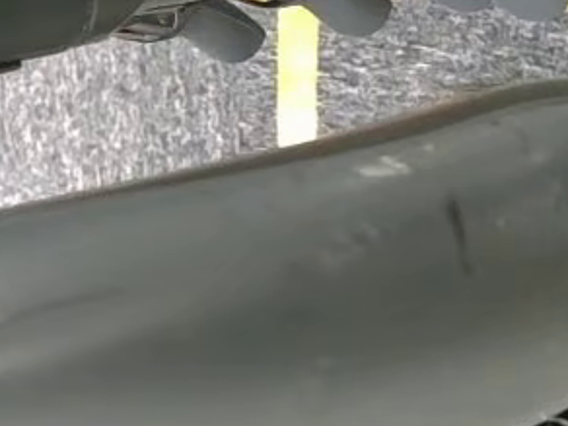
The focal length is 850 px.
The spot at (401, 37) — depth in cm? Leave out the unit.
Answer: 67.4
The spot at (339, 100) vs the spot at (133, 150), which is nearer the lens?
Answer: spot at (339, 100)
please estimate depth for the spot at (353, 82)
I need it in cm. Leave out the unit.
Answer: 71.3
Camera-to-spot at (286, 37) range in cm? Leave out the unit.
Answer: 73.9
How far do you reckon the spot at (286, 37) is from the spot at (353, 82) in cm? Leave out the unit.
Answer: 7.5
